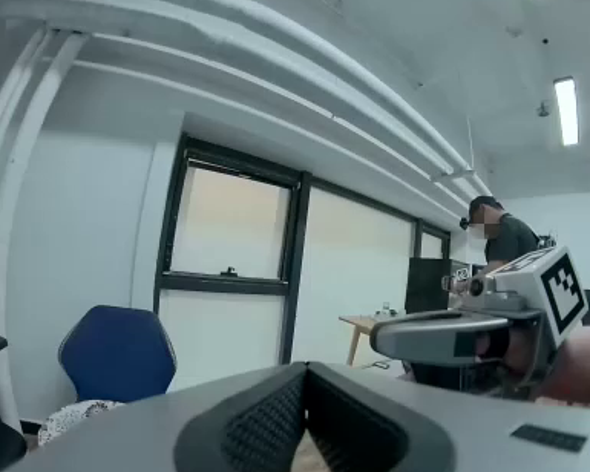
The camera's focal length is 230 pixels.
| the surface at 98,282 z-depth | 0.88 meters. |
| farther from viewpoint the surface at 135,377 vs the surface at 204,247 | The surface at 204,247. |
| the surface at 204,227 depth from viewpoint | 1.45 meters. |
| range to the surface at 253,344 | 1.54 meters. |
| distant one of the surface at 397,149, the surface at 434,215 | The surface at 434,215. |
